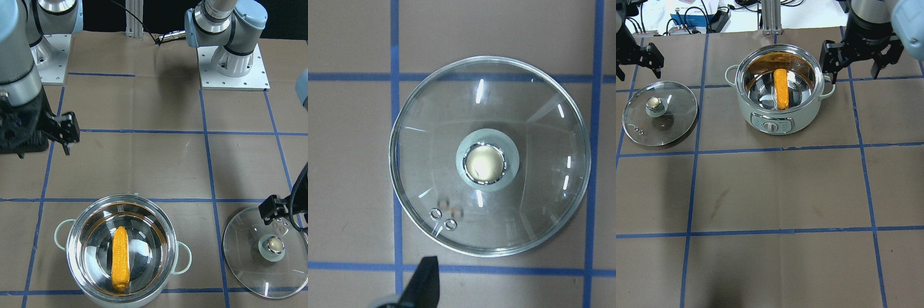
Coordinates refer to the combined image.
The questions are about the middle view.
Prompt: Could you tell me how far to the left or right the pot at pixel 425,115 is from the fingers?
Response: Close to 0.104 m to the left.

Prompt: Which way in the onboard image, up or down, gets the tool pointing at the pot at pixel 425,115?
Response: Up, toward the pot at pixel 425,115.

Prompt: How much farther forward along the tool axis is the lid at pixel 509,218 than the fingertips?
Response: Around 0.190 m to go.

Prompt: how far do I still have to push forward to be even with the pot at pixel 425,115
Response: 0.192 m along the approach axis.

